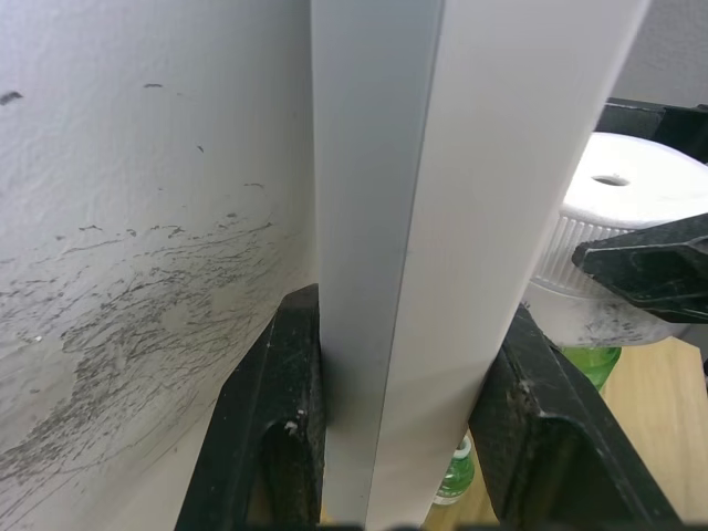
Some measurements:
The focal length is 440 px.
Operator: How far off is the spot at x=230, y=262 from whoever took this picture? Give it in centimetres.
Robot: ~14.1 centimetres
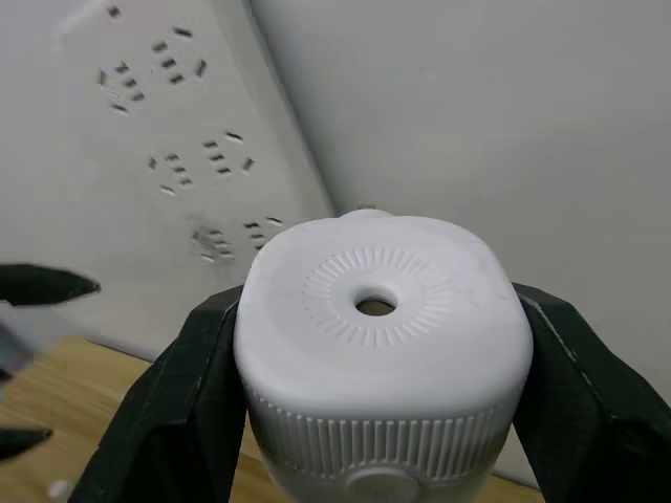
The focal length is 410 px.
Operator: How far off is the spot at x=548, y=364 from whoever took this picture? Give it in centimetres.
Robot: ~7.0 centimetres
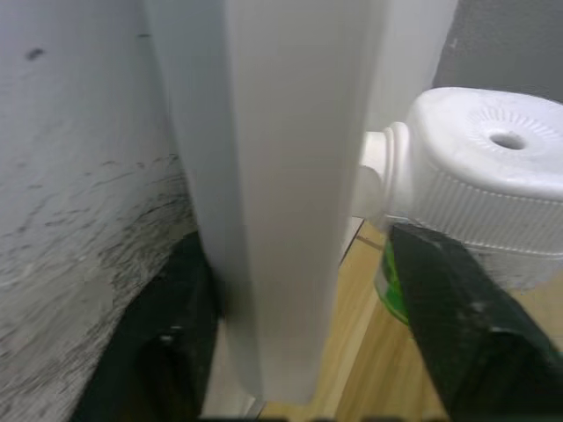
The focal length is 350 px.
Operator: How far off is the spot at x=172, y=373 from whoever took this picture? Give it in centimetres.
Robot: ~6.3 centimetres
